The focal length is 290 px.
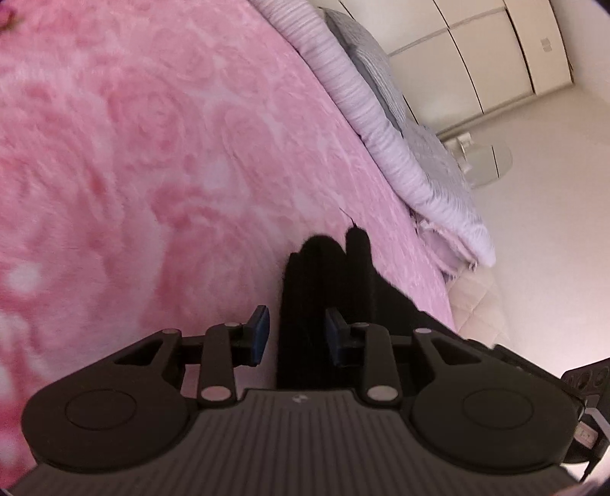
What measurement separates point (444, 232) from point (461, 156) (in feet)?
4.144

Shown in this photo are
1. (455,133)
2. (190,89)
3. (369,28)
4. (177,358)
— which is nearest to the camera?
(177,358)

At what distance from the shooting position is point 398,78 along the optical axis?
1.843 m

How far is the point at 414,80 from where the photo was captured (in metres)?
1.841

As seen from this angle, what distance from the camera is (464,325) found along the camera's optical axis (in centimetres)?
107.1

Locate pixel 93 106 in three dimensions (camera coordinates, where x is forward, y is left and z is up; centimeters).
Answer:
(12.2, 12.3, 8.1)

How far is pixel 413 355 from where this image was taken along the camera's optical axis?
84 millimetres

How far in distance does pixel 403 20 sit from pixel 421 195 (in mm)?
1597

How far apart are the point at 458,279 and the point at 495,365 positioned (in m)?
1.358

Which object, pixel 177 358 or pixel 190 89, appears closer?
pixel 177 358

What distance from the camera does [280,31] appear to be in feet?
1.840

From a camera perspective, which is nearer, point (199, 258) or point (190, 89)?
point (199, 258)

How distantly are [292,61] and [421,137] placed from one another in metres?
0.940

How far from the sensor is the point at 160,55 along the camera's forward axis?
19.3 centimetres

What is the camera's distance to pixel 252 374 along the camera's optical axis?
0.152 m

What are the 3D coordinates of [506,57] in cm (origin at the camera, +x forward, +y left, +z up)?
(149.7, -173.3, 154.5)

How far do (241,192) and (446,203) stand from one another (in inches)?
35.64

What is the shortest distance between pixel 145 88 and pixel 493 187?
2.028 m

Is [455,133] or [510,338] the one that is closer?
[510,338]

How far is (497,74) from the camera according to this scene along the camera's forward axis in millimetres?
1636

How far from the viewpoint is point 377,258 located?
0.505m

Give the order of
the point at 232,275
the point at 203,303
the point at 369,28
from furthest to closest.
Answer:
the point at 369,28
the point at 232,275
the point at 203,303

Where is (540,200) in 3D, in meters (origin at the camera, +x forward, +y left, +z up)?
(1.297, -1.524, 0.270)
